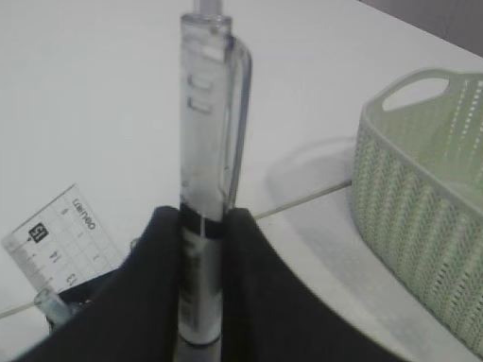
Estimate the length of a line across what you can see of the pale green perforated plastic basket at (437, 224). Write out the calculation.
Real size ~ 15.3 cm
Opposite edges: (423, 70), (423, 303)
Size in pixels = 303 - 70 = 233 px
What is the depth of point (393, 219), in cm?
27.7
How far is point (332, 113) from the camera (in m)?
0.46
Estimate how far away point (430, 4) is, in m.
1.23
